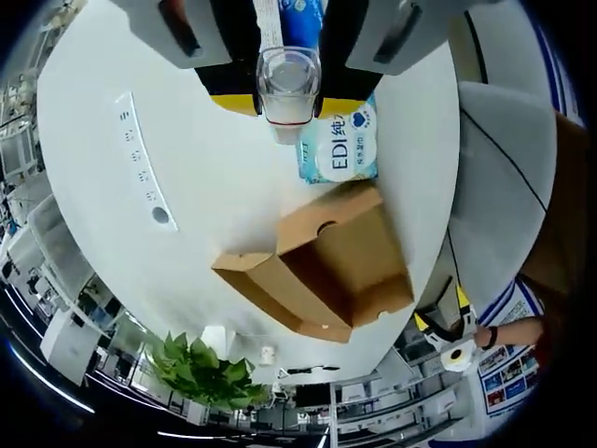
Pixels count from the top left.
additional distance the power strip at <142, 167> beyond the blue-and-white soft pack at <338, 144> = 8.0 cm
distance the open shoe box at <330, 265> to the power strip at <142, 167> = 41.4 cm
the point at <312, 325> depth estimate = 43.7 cm
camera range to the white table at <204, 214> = 33.1 cm
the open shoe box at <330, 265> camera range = 37.8 cm
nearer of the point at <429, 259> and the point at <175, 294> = the point at <429, 259>
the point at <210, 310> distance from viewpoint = 49.2 cm
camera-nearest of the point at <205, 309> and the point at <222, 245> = the point at <222, 245>
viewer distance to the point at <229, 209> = 32.5 cm
